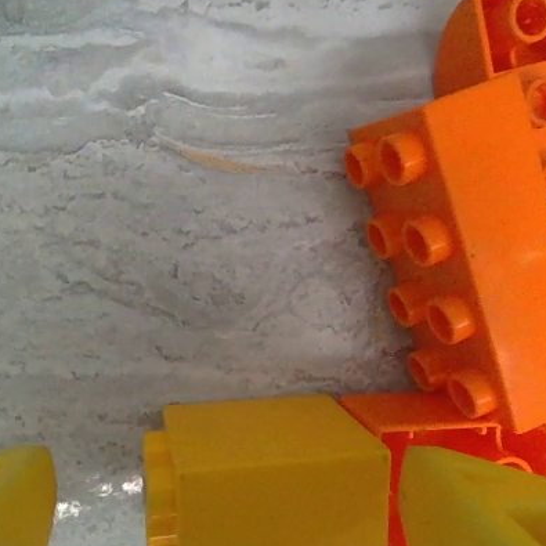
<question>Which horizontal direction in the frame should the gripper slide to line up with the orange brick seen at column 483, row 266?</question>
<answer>right</answer>
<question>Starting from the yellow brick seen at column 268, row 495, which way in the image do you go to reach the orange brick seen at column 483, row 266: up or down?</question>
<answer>up</answer>
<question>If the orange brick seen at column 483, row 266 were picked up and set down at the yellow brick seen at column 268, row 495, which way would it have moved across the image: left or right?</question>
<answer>left</answer>
